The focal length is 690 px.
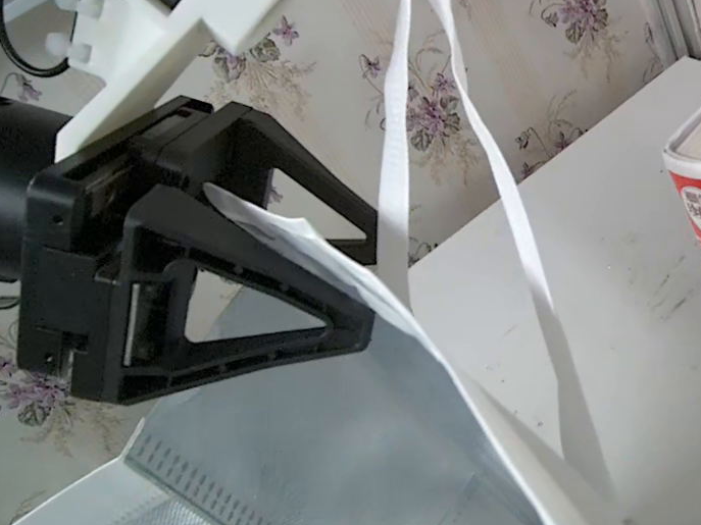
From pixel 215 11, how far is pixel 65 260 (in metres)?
0.082

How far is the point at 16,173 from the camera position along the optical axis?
10.31 inches

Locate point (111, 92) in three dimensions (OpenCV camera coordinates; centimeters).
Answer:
(-6.9, -5.0, 24.5)

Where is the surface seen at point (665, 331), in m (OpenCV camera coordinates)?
(0.239, 0.052, 0.489)

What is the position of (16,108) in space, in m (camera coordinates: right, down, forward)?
(-0.106, -0.050, 0.279)

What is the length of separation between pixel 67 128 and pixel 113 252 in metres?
0.039

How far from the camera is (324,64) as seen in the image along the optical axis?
72.5 cm

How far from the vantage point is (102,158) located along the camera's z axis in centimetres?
25.8

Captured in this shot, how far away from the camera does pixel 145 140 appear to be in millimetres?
268

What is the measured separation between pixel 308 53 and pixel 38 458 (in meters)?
0.454

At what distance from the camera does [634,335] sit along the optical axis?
507mm

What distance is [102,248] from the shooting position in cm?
24.5

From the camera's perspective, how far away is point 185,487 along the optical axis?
0.306 metres

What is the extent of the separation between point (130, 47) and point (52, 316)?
0.264ft

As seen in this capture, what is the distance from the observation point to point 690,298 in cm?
49.4

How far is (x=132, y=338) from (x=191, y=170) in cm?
5.5

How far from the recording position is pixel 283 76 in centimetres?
72.4
